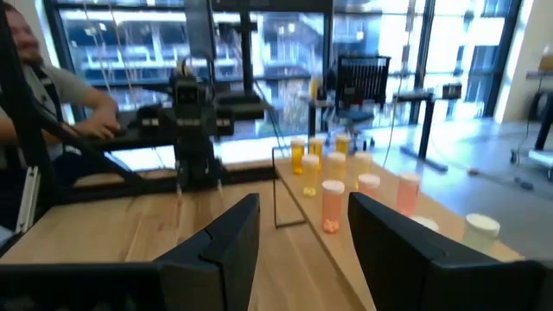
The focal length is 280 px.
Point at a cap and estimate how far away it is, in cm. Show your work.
Location: (369, 180)
Endpoints: (358, 180), (379, 180)
Size in pixels = 379 - 358 = 21 px
Actual size ≈ 2.6 cm
Depth = focal length * actual size / size in pixels = 280 * 2.6 / 21 = 34.7 cm
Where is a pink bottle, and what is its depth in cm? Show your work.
Location: (333, 186)
Endpoints: (332, 232), (333, 180)
Size in pixels = sqrt((333 - 332)^2 + (232 - 180)^2) = 52 px
Actual size ≈ 6.5 cm
Depth = focal length * actual size / size in pixels = 280 * 6.5 / 52 = 35.0 cm
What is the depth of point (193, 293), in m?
0.044
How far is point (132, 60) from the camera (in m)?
3.258
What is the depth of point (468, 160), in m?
3.155
